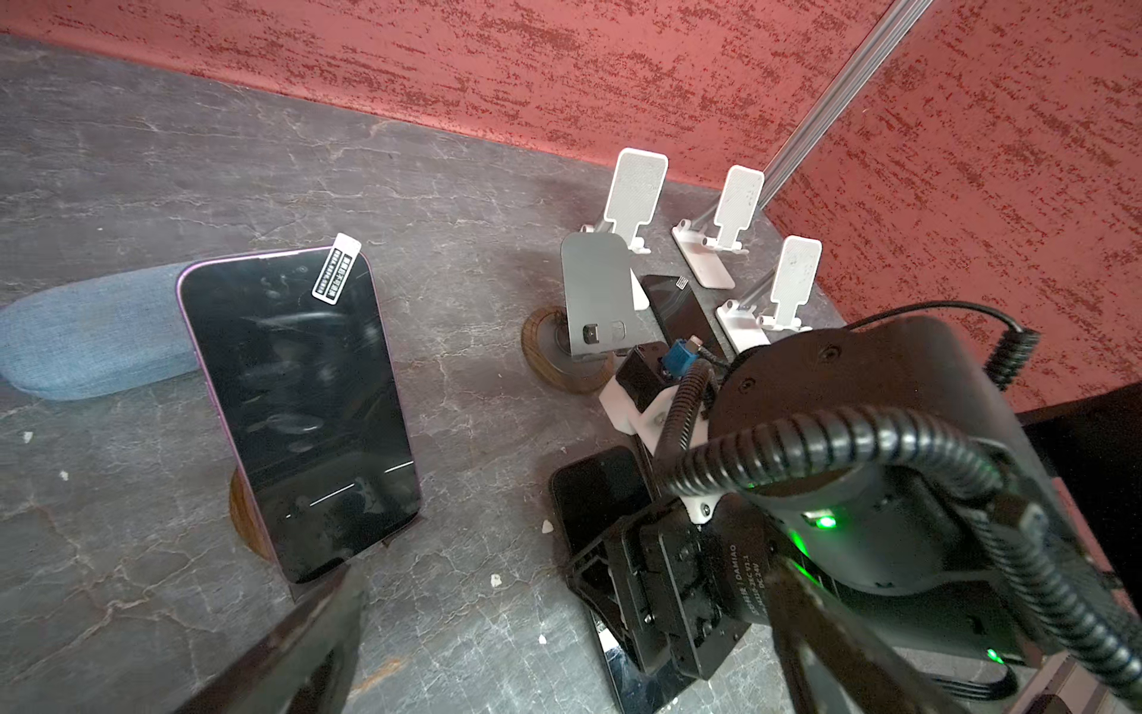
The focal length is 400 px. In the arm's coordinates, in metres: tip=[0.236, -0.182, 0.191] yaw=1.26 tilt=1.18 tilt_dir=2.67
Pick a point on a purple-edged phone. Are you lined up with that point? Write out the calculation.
Purple-edged phone: at (296, 408)
Going straight down, the gripper lands at: (441, 658)
Gap right in the picture ≈ -0.094 m
Gap up in the picture ≈ 0.079 m
Picture right, in the arm's axes = (cos(yaw), sin(yaw)) = (cos(1.26), sin(1.26)) = (0.306, 0.952)
Picture up, in the arm's axes = (-sin(yaw), cos(yaw)) = (-0.952, 0.306)
Move = gap right · picture right + gap up · picture up = -0.094 · (0.306, 0.952) + 0.079 · (-0.952, 0.306) = (-0.104, -0.065) m
Goal = tip + move = (0.236, -0.182) + (-0.104, -0.065) = (0.132, -0.247) m
Length of the move = √((-0.104)² + (-0.065)²) = 0.123 m
Lined up (within 0.02 m)? 0.123 ≥ 0.02, so no
